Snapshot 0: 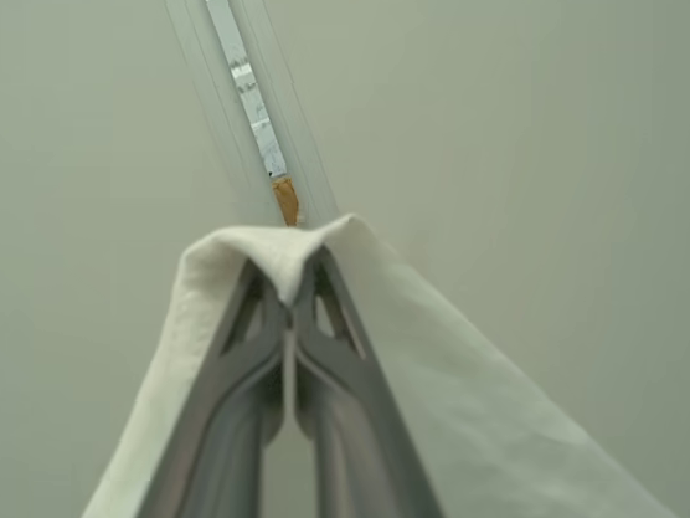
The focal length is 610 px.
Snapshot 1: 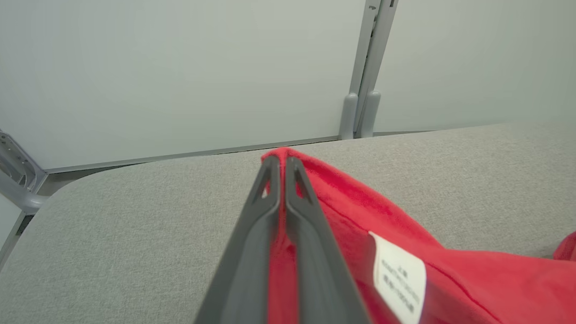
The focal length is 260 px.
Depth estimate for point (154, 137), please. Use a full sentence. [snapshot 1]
The z-distance from the camera to point (154, 137) is 75.9 centimeters.
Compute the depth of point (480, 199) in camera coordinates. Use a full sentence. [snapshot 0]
Looking through the camera, point (480, 199) is about 55.7 centimeters away.
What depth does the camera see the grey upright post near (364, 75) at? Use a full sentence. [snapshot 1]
The camera sees the grey upright post near (364, 75) at a depth of 72.3 centimeters.
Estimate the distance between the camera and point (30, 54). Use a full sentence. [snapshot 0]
The scene depth at point (30, 54) is 56.3 centimeters.
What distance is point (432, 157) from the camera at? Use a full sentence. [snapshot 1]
The z-distance from the camera to point (432, 157) is 42.4 centimeters.
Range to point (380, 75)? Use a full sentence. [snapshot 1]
Point (380, 75) sits 73.1 centimeters from the camera.
